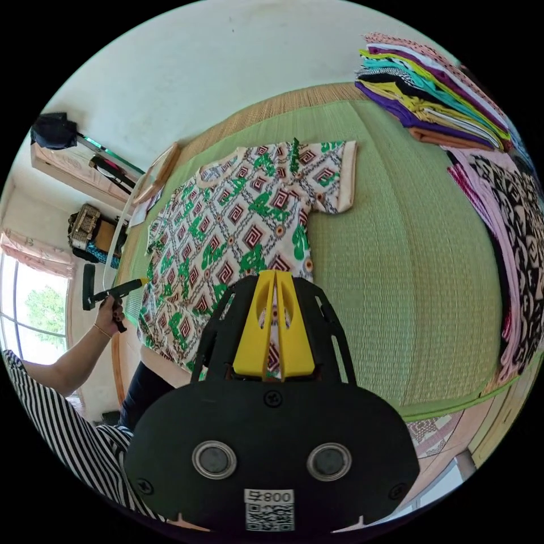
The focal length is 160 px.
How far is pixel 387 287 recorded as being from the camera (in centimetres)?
16.8

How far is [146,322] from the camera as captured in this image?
369mm

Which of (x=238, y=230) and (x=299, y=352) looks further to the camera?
(x=238, y=230)

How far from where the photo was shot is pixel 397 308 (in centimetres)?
15.7

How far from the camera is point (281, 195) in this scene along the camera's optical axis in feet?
0.859

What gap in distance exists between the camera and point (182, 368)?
27.9 centimetres

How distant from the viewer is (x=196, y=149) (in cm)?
52.5

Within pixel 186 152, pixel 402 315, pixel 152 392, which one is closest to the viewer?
pixel 402 315

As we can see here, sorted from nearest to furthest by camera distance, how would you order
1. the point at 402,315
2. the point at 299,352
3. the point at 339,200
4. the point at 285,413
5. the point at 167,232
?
the point at 285,413
the point at 299,352
the point at 402,315
the point at 339,200
the point at 167,232

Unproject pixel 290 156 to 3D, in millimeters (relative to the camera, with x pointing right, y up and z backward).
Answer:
(35, 250, -274)

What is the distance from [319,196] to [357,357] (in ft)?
0.783

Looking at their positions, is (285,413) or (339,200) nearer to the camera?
(285,413)

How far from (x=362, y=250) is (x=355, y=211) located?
2.50 inches

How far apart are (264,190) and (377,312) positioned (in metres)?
0.284

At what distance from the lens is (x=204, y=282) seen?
0.300m

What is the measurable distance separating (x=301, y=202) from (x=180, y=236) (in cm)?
34.8

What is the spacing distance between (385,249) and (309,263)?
0.107 m

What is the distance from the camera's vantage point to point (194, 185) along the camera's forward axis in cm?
43.1

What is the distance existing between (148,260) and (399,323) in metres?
0.695

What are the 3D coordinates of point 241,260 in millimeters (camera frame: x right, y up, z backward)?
(-57, 27, -270)

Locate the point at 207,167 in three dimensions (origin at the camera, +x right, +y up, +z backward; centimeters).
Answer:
(-21.6, 35.3, -41.6)

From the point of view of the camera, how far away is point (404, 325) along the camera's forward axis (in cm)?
14.7

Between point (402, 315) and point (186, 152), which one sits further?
point (186, 152)
